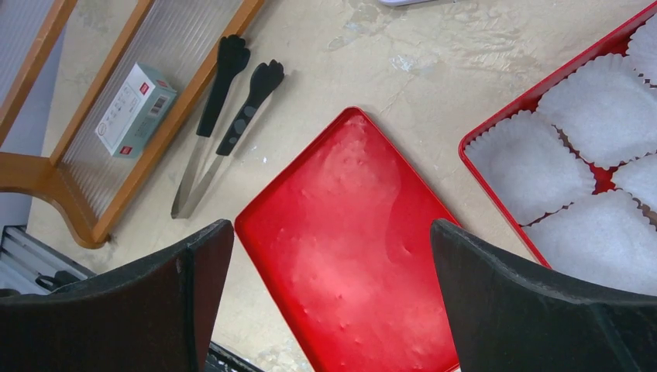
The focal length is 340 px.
Query: Test item: indicate whether the small white carton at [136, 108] is located left or right of the gripper. Format: JSON
Result: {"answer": "left"}
Query: What advance is still needed to bring the fingertips level with the small white carton (inches)? Format: JSON
Result: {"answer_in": 10.0}
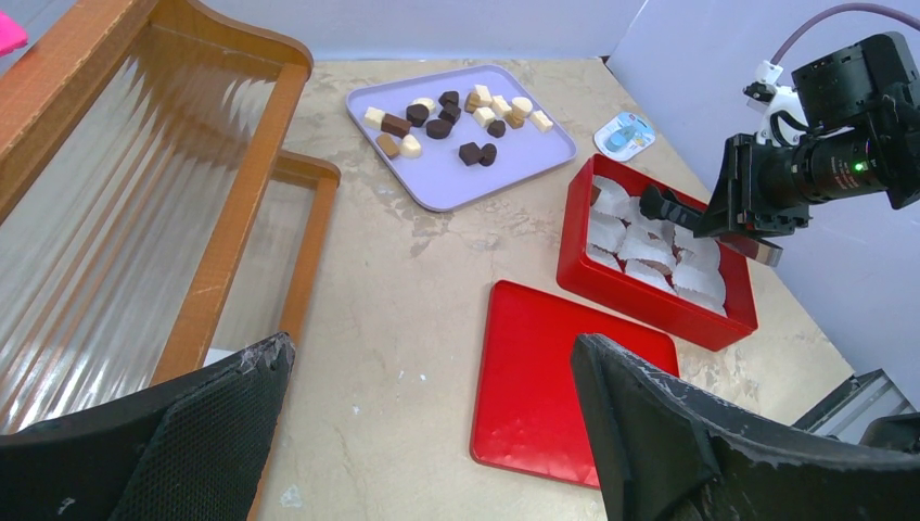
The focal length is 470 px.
Query: Test item: indicate whether the flat red lid at [553, 380] is located left or right of the gripper. Format: JSON
Result: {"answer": "right"}
Query: What advance is still needed to bring the fingertips level with the flat red lid at [553, 380] (inches)? Format: JSON
Result: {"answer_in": 6.4}
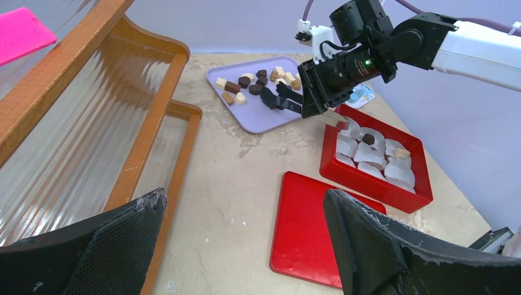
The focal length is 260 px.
Query: Test item: indicate whether the red lid at [301, 228] is located left or right of the gripper. Format: JSON
Result: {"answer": "right"}
Query: What advance is still needed to bring the fingertips level with the red lid at [301, 228] (inches)? Format: JSON
Result: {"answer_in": 5.6}
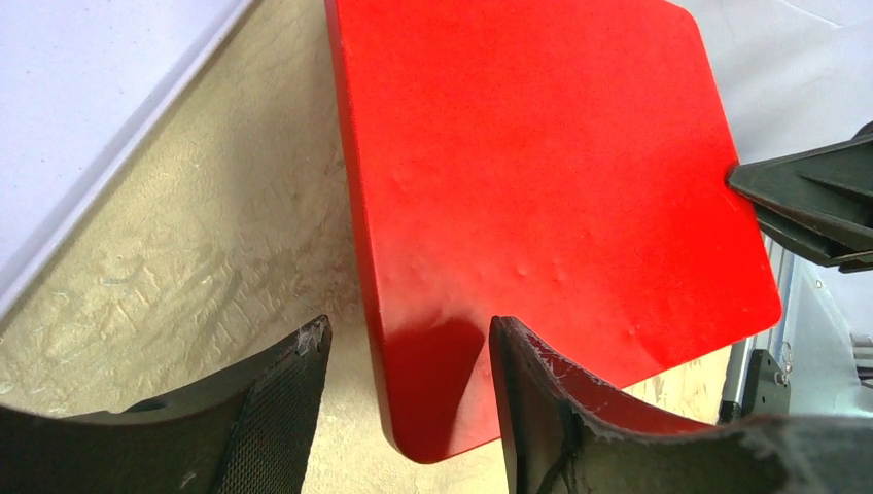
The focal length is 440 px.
Query: Test item: indicate whether the lid at [546, 175] is located left or right of the gripper. Format: JSON
Result: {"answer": "right"}
Query: What advance is still needed to bring the fingertips level with the lid at [546, 175] (inches)? Format: JSON
Result: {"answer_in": 2.4}
